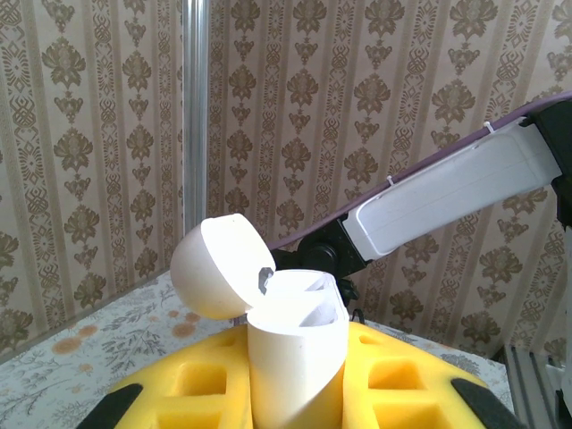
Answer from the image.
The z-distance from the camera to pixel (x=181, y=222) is 88.4 cm.
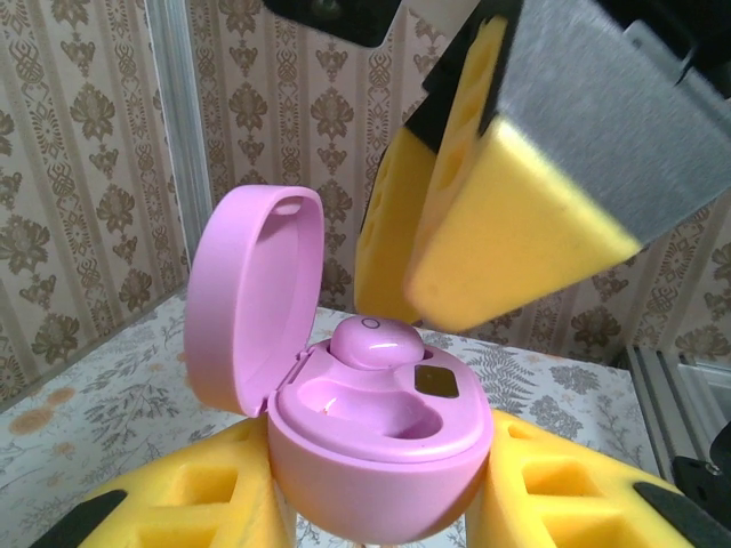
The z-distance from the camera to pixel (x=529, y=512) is 5.8 cm.
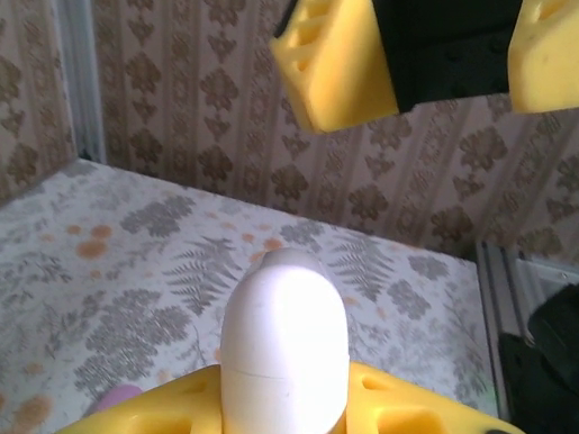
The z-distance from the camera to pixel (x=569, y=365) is 39.4 cm.
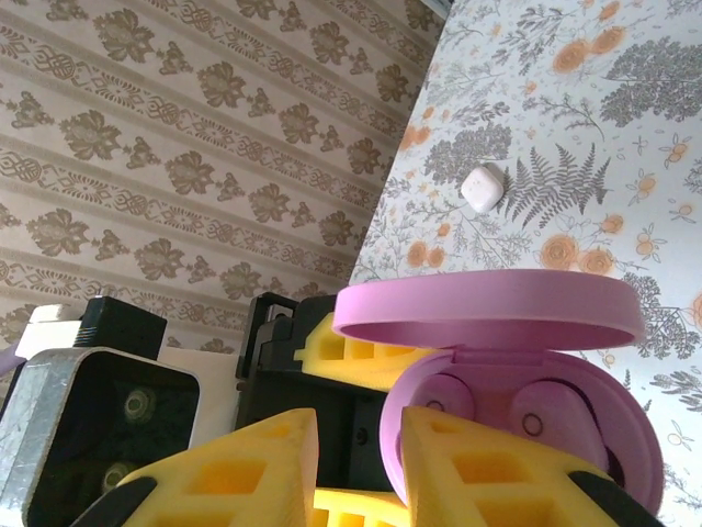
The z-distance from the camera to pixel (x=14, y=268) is 57.2 cm.
